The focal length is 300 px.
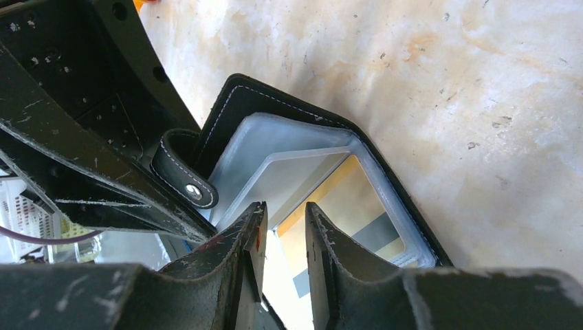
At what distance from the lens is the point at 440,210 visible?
0.133m

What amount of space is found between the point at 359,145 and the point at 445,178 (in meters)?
0.044

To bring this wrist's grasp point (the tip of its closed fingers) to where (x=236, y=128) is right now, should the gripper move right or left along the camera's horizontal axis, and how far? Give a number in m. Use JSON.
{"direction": "left", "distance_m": 0.023}

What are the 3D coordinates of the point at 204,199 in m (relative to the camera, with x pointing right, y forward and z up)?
(-0.041, 0.141, -0.015)

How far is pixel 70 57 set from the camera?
13.6 cm

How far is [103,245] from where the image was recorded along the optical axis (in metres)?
0.710

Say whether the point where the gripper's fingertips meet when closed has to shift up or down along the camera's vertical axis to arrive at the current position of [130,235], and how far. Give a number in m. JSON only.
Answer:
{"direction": "down", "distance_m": 0.099}

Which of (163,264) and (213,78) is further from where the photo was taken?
(163,264)

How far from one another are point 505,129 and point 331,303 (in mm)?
97

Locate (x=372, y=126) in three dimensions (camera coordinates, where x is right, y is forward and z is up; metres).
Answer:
(0.042, 0.155, 0.021)

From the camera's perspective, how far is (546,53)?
0.102 meters

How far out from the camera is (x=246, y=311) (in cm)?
8.8

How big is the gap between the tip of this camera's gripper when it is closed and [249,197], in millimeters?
18

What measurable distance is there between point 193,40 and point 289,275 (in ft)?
0.780

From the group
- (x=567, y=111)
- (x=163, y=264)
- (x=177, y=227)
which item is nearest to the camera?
(x=567, y=111)

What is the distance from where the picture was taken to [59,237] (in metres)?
0.777

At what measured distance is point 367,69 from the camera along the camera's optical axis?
154mm

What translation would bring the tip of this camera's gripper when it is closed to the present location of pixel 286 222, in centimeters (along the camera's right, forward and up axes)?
(0.0, 6.3, -1.9)

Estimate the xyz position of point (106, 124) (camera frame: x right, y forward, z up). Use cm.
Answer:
(-10.2, 16.3, 2.4)

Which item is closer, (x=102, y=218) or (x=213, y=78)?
(x=102, y=218)

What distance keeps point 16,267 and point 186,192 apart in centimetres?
11.1

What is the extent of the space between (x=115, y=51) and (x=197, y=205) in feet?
0.277

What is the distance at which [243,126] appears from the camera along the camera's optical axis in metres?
0.134

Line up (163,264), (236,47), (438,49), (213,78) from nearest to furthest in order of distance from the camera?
1. (438,49)
2. (236,47)
3. (213,78)
4. (163,264)

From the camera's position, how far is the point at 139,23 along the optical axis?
0.489 ft

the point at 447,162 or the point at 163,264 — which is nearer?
the point at 447,162

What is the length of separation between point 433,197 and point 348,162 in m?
0.049
